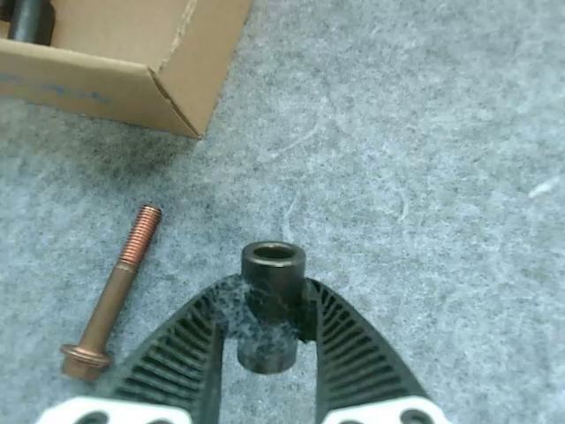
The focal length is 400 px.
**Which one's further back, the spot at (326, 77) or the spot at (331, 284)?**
The spot at (326, 77)

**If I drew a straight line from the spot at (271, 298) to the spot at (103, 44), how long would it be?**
18.1cm

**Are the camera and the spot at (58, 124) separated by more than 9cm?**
Yep

